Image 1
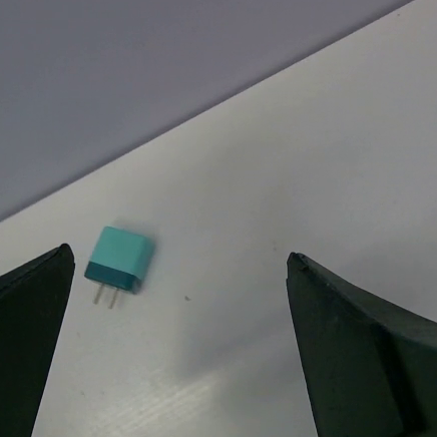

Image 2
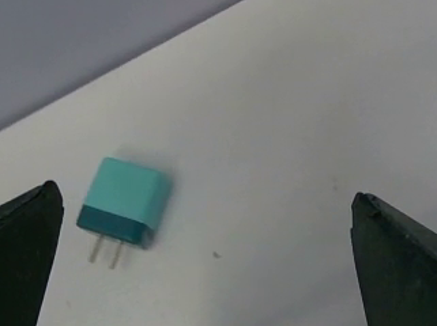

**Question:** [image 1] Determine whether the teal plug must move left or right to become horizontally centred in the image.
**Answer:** right

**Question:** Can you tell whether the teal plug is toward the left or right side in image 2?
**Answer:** left

